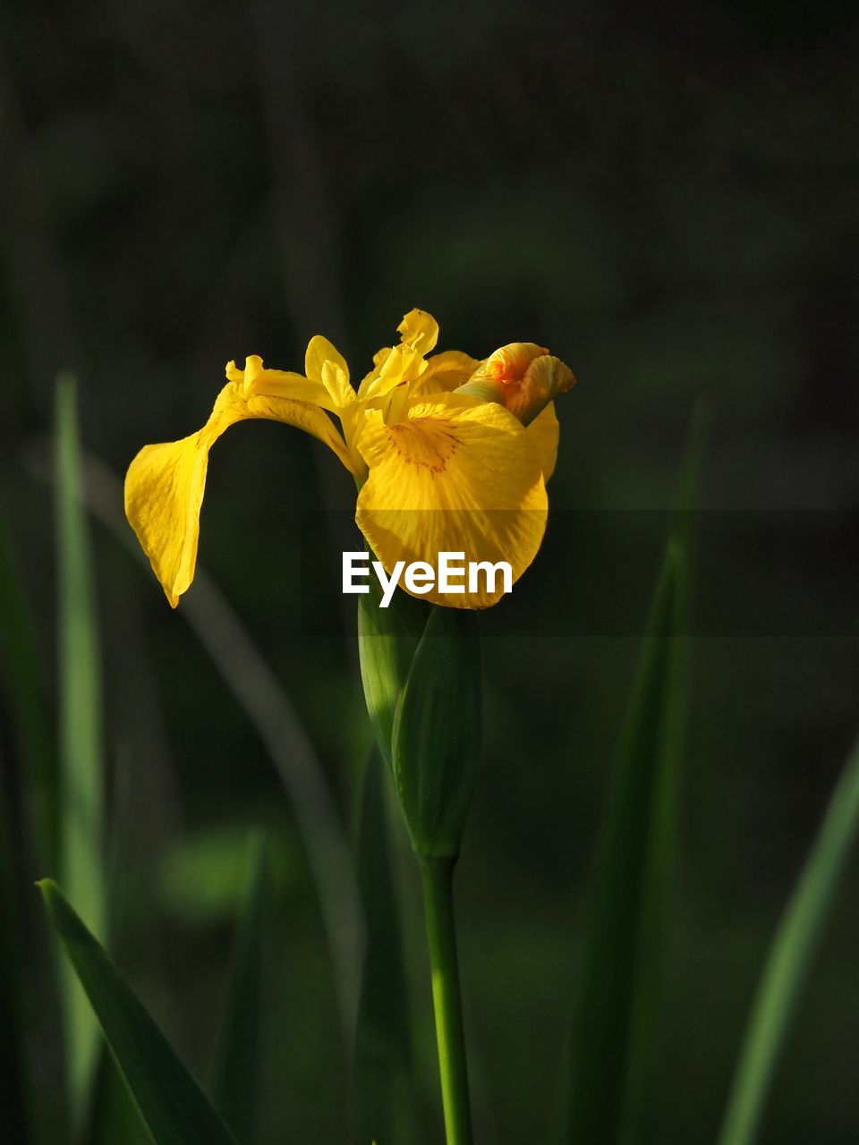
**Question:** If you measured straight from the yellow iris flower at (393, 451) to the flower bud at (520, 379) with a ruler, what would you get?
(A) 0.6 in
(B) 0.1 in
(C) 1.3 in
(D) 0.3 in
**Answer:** (C) 1.3 in

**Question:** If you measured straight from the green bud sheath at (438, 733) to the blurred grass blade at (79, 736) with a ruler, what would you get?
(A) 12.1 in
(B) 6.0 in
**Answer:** (B) 6.0 in

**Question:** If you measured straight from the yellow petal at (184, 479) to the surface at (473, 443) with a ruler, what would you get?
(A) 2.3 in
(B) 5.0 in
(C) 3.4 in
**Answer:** (A) 2.3 in

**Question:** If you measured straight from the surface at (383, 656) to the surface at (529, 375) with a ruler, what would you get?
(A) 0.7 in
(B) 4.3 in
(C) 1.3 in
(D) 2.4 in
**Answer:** (D) 2.4 in

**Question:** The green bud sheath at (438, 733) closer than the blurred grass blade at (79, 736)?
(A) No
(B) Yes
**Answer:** (B) Yes

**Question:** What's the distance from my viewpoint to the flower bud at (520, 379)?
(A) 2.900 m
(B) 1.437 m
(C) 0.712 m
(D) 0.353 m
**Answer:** (D) 0.353 m

